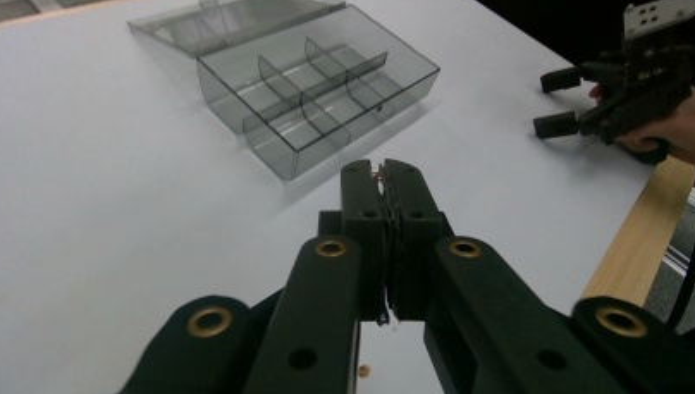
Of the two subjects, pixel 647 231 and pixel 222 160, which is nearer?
pixel 222 160

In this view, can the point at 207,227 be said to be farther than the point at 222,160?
No

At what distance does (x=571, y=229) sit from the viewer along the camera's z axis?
33.7 centimetres

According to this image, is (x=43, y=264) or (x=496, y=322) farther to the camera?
(x=43, y=264)

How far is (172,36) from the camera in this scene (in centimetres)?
36.8

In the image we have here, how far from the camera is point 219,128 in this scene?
0.318m

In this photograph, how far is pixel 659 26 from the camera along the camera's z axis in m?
0.309

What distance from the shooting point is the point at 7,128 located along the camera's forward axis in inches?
10.88

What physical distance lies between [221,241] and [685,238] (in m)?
1.622

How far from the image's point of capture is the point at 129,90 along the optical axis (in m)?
0.322

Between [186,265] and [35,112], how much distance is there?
18.0cm

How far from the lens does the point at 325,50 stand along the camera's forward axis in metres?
0.404

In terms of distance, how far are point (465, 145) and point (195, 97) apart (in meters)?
0.258

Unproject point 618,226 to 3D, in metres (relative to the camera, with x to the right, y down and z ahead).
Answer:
(0.260, 0.028, 0.351)

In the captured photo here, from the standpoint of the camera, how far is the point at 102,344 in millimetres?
209

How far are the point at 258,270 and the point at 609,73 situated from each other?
41.0 centimetres

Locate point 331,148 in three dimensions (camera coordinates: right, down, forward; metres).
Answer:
(-0.013, -0.040, 0.309)
